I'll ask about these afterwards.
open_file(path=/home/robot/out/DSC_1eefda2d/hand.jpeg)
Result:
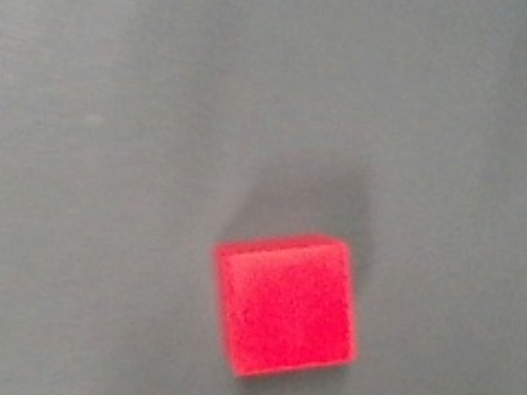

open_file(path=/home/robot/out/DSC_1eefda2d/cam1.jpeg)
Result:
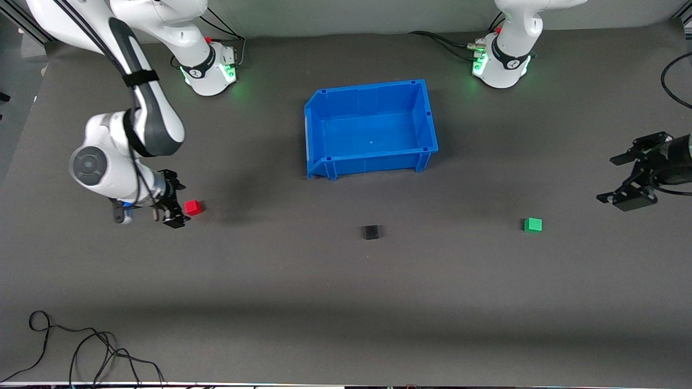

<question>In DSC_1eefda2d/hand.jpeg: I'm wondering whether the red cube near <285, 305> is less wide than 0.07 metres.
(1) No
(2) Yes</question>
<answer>(2)</answer>
